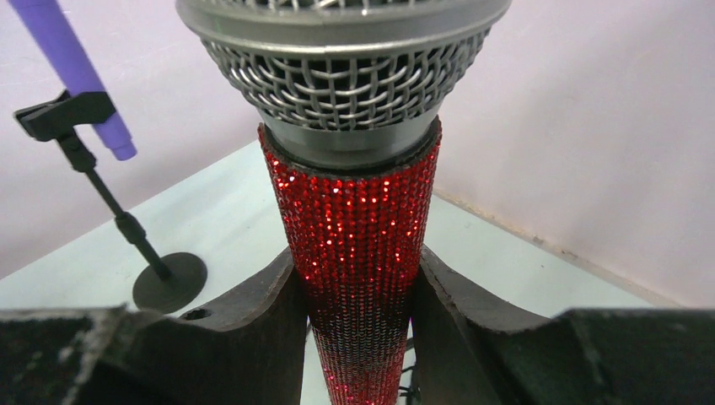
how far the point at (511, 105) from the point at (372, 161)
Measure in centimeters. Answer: 47.9 centimetres
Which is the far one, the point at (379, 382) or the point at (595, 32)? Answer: the point at (595, 32)
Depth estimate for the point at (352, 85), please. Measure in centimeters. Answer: 5.5 centimetres
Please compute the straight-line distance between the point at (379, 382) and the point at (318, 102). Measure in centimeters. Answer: 12.0 centimetres
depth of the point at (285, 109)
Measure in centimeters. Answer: 6.0 centimetres
